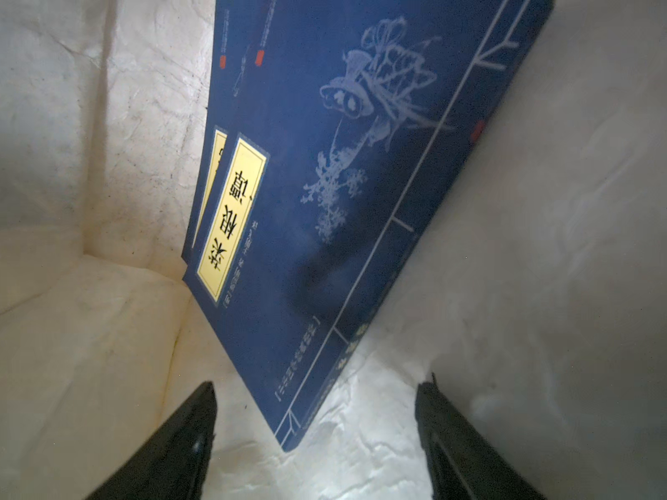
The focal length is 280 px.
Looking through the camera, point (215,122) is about 168 mm away.
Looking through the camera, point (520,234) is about 91 mm away.
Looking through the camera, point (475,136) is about 86 mm away.
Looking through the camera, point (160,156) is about 191 mm away.
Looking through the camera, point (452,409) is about 87 mm away.
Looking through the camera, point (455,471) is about 81 mm away.
